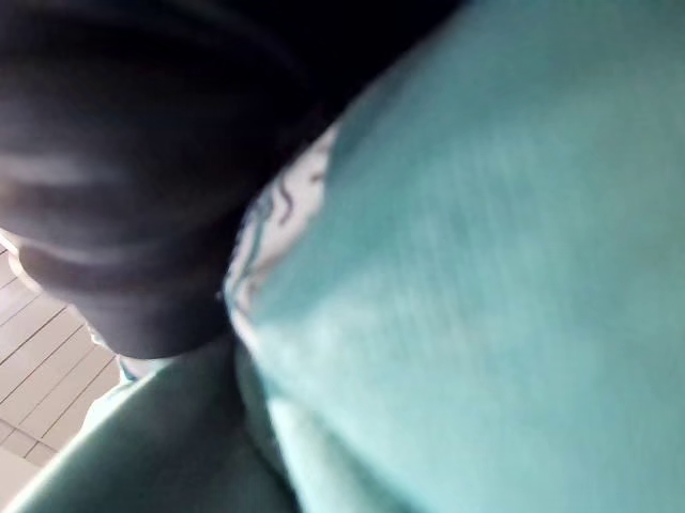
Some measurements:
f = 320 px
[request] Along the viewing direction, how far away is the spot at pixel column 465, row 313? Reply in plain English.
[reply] About 4.4 centimetres from the camera.
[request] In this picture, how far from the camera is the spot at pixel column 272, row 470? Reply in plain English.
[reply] 6.8 centimetres from the camera.
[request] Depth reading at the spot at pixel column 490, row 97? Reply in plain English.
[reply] About 4.3 centimetres.
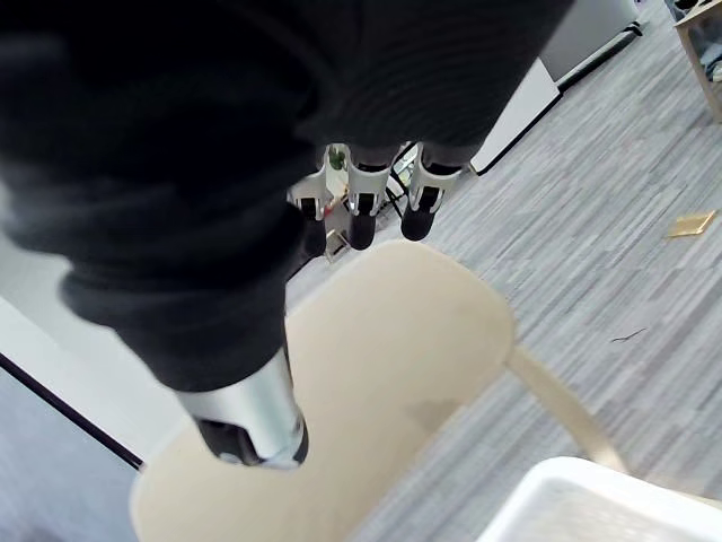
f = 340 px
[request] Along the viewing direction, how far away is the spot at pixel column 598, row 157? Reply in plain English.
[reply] About 174.1 centimetres from the camera.
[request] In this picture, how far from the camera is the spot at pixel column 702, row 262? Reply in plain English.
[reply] 89.3 centimetres from the camera.
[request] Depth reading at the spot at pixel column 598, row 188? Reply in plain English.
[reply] About 153.9 centimetres.
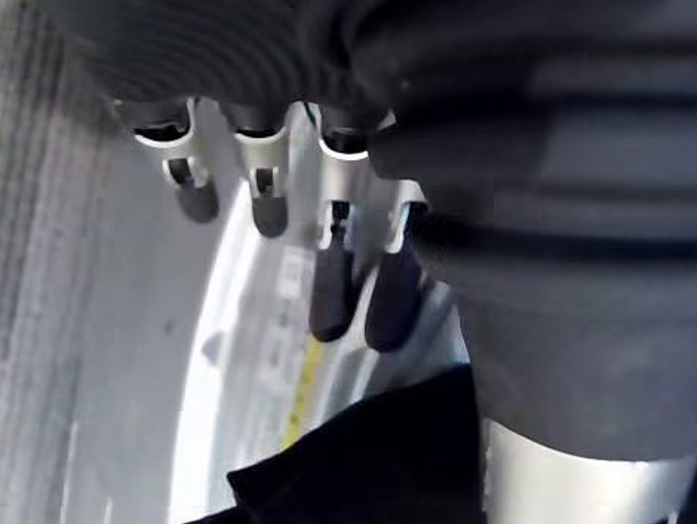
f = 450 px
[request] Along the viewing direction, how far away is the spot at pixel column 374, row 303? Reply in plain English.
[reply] About 13.2 centimetres from the camera.
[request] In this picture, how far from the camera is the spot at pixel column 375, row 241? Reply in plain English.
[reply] 14.6 centimetres from the camera.
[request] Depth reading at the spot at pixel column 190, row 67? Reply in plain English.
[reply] About 7.9 centimetres.
